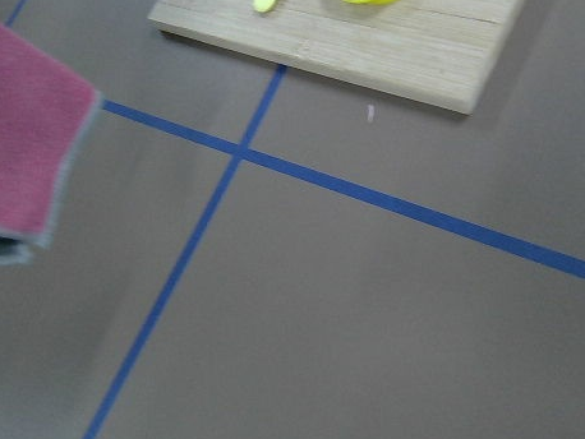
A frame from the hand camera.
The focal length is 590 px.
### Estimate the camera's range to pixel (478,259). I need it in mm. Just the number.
361

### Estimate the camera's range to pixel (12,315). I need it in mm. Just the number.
526

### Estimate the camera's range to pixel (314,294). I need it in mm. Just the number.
404

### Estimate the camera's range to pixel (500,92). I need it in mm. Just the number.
392

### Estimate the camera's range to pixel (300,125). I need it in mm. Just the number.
458

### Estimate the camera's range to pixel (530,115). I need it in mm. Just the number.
377

